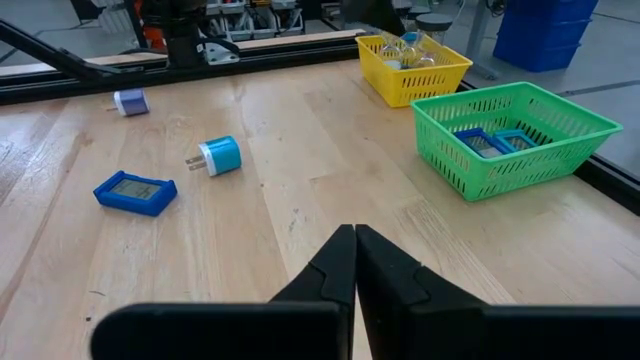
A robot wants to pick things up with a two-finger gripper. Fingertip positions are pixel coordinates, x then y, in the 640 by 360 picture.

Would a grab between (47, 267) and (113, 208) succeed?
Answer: No

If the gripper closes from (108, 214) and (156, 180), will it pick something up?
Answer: Yes

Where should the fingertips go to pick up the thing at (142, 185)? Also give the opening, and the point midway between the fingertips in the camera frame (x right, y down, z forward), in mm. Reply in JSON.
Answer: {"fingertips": [[103, 223], [163, 174]], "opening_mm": 72, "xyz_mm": [-172, 13, 300]}

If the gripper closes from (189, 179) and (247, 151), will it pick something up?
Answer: Yes

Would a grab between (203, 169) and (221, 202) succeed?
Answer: No

